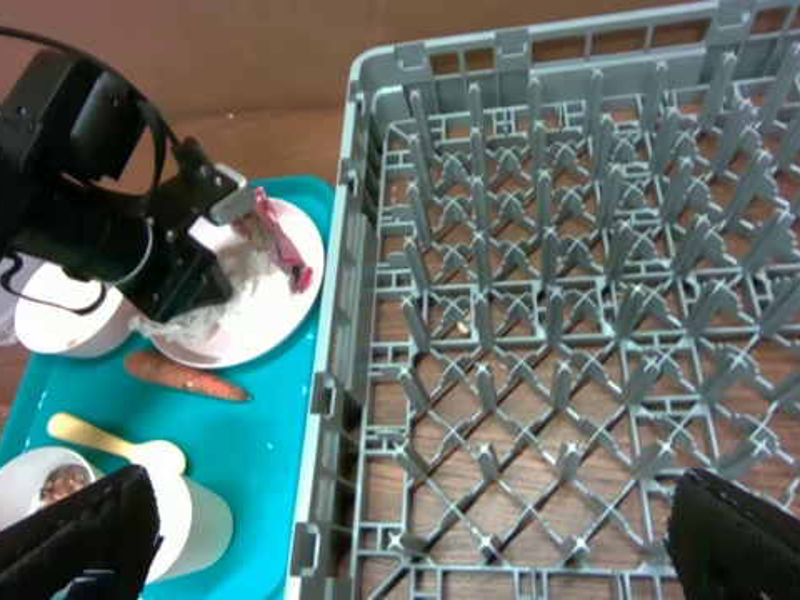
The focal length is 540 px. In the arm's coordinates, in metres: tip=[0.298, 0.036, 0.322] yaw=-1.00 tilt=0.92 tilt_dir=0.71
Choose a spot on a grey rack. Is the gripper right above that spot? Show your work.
Grey rack: pixel (547, 332)
Where the gripper would land: (491, 554)
Error right in the picture ≈ 0.053 m
Error up in the picture ≈ 0.156 m
Picture right, in the arm's axes = (cos(yaw), sin(yaw)) = (cos(-1.00), sin(-1.00)) = (0.540, -0.841)
Picture up, in the arm's axes = (-sin(yaw), cos(yaw)) = (0.841, 0.540)
Move = error right * picture right + error up * picture up = 0.053 * (0.540, -0.841) + 0.156 * (0.841, 0.540) = (0.160, 0.040) m
Goal = tip + move = (0.298, 0.036) + (0.160, 0.040) = (0.458, 0.076) m
Length of the move = sqrt(0.160^2 + 0.040^2) = 0.165 m
Lined up (within 0.02 m)? 0.165 >= 0.02, so no
